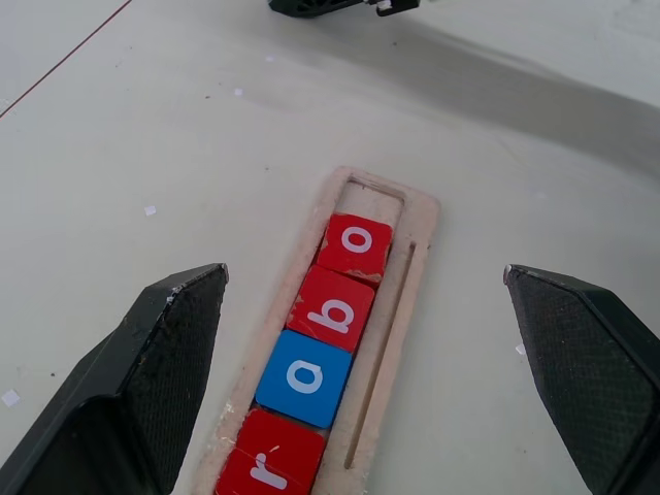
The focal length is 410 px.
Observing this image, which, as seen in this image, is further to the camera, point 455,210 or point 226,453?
point 455,210

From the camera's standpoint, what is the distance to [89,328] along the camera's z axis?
0.16m

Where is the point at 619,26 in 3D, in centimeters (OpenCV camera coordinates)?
(23.3, -18.0, 32.3)

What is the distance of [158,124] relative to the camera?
0.703 feet

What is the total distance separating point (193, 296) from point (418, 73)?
234 mm

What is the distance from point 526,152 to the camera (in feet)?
0.80

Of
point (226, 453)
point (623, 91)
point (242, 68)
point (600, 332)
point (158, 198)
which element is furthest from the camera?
point (623, 91)

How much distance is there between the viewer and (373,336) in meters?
0.18

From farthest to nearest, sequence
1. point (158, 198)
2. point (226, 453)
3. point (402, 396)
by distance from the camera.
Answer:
point (158, 198), point (402, 396), point (226, 453)

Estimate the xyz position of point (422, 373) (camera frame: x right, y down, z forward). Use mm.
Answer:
(40, 54, 176)

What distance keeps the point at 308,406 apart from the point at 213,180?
0.385 feet

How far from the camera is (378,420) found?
16.3 centimetres

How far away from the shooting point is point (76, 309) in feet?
0.55

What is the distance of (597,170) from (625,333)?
0.731 ft

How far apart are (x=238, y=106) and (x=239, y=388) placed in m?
0.15

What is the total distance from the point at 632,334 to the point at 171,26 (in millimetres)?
279

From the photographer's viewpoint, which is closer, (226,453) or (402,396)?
(226,453)

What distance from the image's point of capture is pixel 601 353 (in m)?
0.07

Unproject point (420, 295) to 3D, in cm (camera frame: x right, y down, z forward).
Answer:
(4.3, 2.2, 19.4)

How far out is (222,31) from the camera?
0.25 m

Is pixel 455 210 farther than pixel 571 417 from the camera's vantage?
Yes

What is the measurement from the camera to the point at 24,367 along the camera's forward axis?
154 mm

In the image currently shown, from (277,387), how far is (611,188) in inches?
8.85
